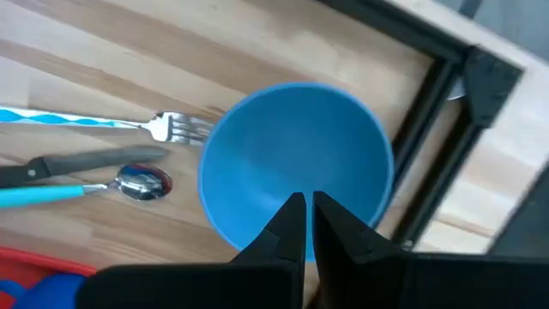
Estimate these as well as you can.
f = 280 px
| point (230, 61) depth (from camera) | 25.0 cm |
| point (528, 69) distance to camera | 27.9 cm |
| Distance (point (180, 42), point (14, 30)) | 13.0 cm |
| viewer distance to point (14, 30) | 22.4 cm |
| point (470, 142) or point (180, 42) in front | point (180, 42) |
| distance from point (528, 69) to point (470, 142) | 9.5 cm |
